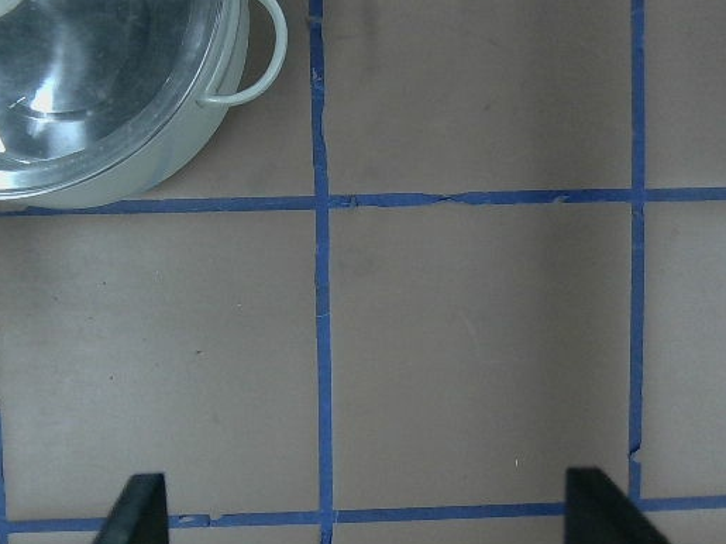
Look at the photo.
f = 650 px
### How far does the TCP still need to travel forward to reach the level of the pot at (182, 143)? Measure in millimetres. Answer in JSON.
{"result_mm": 239}

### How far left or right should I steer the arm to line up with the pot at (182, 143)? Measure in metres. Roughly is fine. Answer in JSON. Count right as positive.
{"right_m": -0.09}

